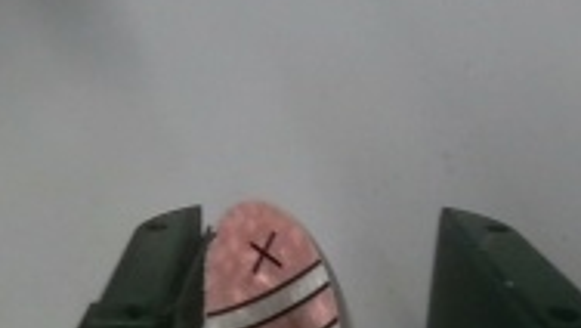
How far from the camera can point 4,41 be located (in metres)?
0.17

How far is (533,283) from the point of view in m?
0.08

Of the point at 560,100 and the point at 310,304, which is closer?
the point at 310,304

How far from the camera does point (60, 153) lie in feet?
0.49

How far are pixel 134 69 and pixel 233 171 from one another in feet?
0.13

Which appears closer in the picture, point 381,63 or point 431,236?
point 431,236

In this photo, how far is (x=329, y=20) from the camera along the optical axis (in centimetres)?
16.2

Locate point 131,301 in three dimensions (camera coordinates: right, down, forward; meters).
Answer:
(-0.018, 0.015, 0.073)

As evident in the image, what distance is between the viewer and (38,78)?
0.530 ft

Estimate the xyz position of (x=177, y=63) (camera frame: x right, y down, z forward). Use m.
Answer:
(-0.027, -0.023, 0.159)

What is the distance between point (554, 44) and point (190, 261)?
104mm

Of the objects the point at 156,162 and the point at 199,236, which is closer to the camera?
the point at 199,236

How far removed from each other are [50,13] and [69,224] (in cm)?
6.4

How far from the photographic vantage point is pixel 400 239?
0.426 feet

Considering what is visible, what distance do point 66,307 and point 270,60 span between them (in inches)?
2.81

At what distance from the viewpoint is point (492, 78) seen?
0.488ft

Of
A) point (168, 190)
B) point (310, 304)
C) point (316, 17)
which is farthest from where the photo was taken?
point (316, 17)

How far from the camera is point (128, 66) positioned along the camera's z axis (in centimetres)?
16.1

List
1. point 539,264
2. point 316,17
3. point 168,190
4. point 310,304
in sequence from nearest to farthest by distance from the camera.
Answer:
point 539,264 < point 310,304 < point 168,190 < point 316,17

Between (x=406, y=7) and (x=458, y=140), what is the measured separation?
0.127 ft

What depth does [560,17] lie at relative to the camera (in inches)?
6.16

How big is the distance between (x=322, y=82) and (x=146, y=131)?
41 mm

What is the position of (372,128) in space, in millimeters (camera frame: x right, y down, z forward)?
(17, -7, 144)
